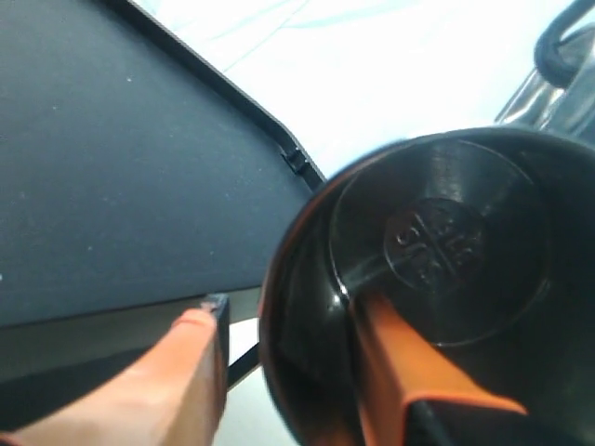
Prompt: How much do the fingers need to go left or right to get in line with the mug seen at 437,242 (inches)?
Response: The sideways correction needed to align the end effector with the mug seen at 437,242 is 1.6 inches right.

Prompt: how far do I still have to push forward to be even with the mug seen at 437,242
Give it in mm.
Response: The gripper's remaining advance to be level with the mug seen at 437,242 is 15 millimeters.

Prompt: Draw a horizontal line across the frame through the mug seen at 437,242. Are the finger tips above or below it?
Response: In the frame, the finger tips are below the mug seen at 437,242.

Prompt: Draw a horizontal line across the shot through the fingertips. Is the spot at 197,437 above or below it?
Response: In the shot, the spot at 197,437 is below the fingertips.

